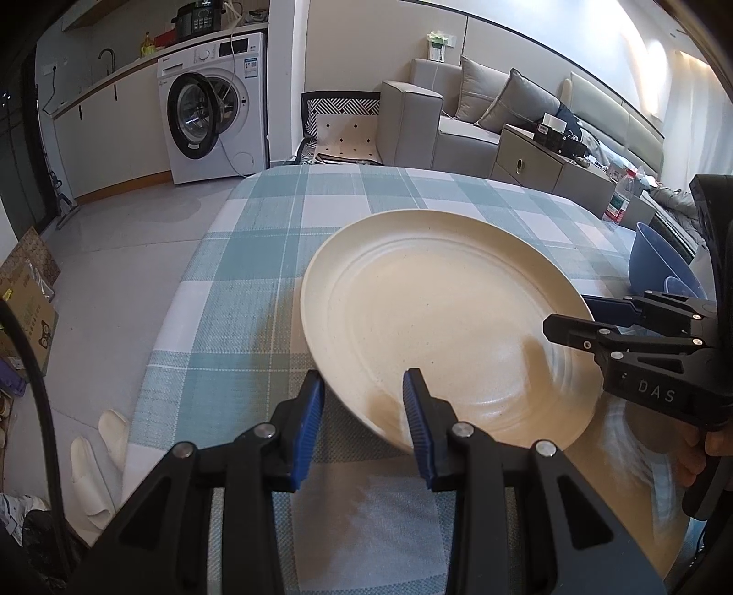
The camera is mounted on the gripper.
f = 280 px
- Of the tabletop at pixel (255, 275) and the spot at (543, 392), which is a longer way from the camera?
= tabletop at pixel (255, 275)
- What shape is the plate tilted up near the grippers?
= The plate is round.
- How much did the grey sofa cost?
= Can't tell from the photo.
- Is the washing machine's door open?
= Yes, the washing machine's round door is swung open.
